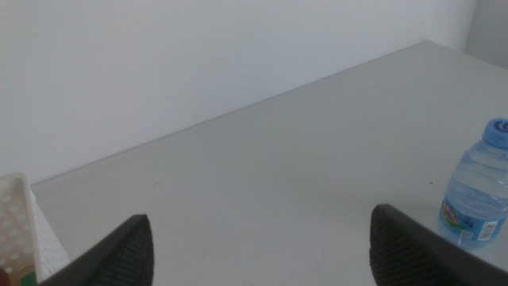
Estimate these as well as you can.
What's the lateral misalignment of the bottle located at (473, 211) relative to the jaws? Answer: Around 9.0 in to the right.
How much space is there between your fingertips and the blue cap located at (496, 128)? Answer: Estimated at 13.4 in.
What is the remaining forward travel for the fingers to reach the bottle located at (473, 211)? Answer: Close to 9.1 in.
